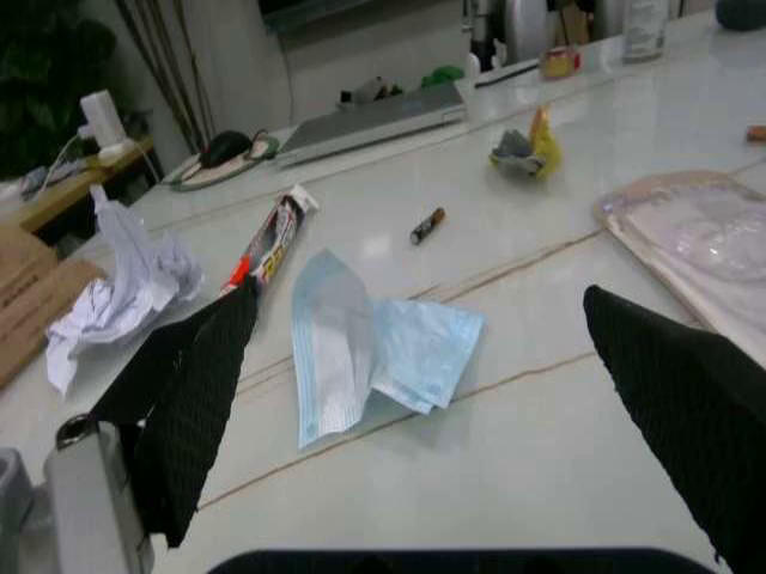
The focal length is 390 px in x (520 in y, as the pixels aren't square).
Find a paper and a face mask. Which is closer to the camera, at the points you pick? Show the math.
Paper: at (156, 274), depth ≈ 35.2 cm
Face mask: at (405, 349), depth ≈ 24.6 cm
Depths: 24.6 < 35.2
Closer: face mask
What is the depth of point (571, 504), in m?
0.167
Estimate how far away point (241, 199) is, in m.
0.571
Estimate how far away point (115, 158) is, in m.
1.364
